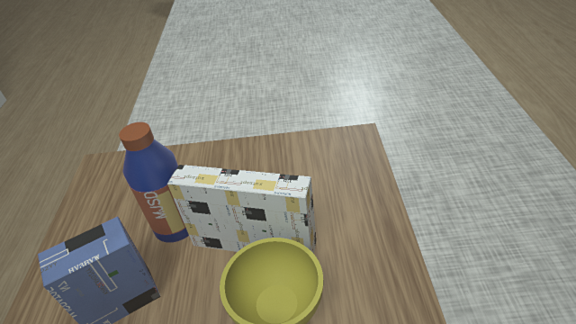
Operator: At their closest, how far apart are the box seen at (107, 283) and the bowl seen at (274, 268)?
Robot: 7.5 cm
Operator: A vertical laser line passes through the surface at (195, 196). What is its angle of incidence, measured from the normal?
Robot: 90°
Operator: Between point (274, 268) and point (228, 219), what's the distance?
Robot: 7.0 cm
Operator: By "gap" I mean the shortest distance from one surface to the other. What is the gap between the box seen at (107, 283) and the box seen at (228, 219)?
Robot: 5.3 cm
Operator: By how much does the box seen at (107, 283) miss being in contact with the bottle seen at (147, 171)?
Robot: 3.8 cm
